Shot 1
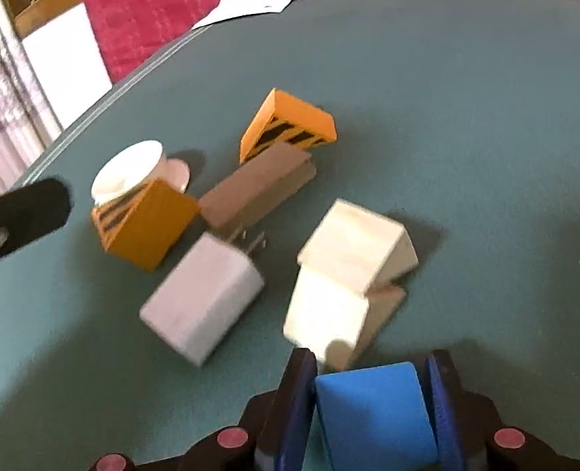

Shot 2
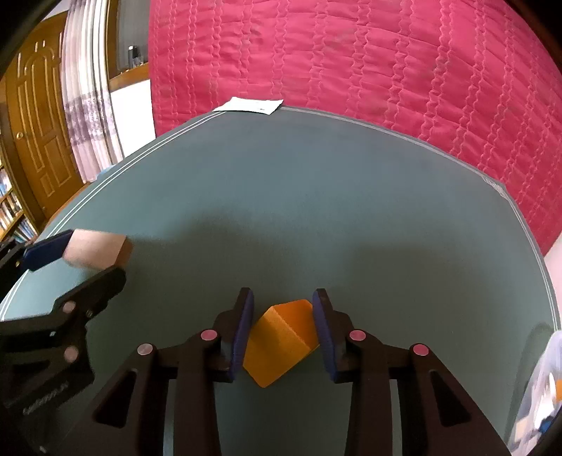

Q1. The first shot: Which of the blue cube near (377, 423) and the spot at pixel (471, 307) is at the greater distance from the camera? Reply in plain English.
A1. I think the spot at pixel (471, 307).

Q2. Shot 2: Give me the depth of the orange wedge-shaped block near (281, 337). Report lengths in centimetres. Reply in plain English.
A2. 9.3 cm, roughly.

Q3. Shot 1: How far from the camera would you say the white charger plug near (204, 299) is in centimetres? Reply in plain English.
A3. The white charger plug near (204, 299) sits about 14.5 cm away.

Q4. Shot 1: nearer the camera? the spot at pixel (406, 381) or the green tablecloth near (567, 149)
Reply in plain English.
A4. I'd say the spot at pixel (406, 381).

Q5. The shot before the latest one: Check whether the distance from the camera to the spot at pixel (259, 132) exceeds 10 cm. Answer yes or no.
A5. yes

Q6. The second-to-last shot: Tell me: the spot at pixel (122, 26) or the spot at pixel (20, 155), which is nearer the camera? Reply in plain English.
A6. That's the spot at pixel (122, 26).

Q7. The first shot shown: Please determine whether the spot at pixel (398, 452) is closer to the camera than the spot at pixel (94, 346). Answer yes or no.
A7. yes

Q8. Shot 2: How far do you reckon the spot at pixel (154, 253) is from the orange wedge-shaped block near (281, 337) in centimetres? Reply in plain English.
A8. It's about 12.4 cm.

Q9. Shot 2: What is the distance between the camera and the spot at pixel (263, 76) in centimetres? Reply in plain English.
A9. About 45.7 cm from the camera.

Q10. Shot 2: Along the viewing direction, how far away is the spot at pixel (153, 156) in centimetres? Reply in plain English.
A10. I'd estimate 27.4 cm.

